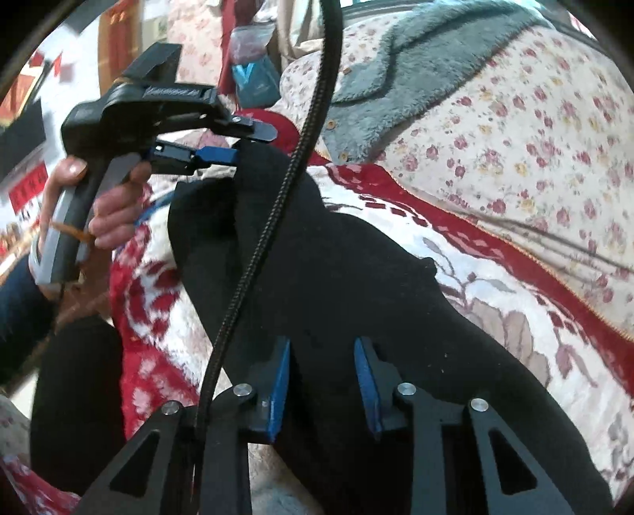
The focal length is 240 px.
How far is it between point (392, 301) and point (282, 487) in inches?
4.75

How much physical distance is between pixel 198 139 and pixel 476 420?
682 mm

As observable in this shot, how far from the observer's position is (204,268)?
18.4cm

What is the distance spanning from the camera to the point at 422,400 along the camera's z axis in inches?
2.68

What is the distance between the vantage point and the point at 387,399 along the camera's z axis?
0.243 feet

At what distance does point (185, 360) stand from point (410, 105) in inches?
21.42

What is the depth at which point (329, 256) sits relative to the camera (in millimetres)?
157

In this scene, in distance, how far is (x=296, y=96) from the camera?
65.7 cm

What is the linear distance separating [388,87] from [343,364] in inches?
22.73

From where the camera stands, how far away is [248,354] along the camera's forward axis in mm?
130

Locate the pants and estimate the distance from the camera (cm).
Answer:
(357, 269), 15.4 cm

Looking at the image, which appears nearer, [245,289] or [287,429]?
[245,289]

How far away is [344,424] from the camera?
9.6 centimetres

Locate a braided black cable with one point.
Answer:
(285, 198)

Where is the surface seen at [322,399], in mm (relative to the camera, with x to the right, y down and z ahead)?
(2, 55, 105)

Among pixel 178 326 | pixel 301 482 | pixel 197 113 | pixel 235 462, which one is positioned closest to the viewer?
pixel 235 462

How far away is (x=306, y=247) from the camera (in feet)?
0.523

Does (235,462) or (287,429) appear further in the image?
(287,429)

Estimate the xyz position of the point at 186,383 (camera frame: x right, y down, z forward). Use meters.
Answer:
(-0.086, 0.067, 0.132)
